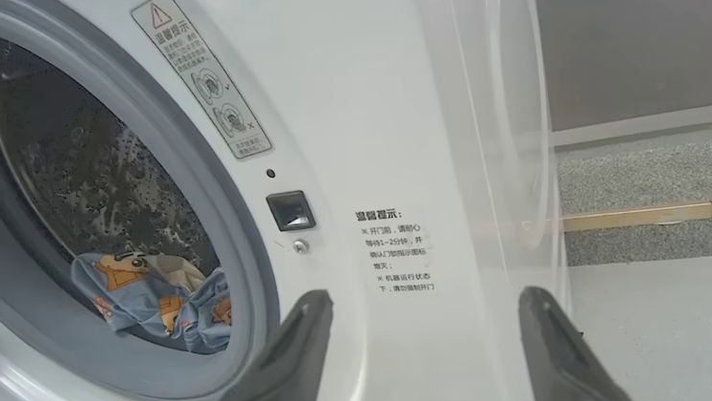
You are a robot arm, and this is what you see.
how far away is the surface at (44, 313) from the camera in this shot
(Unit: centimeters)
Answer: The surface at (44, 313) sits about 46.0cm away.
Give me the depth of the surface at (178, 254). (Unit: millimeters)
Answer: Looks like 521mm.
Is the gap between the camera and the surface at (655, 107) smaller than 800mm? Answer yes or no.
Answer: no
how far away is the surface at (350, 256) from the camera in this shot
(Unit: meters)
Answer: The surface at (350, 256) sits about 0.238m away.
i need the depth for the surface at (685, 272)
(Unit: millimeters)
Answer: Maybe 761mm.
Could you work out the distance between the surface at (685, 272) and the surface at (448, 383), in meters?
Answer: Approximately 0.742m.
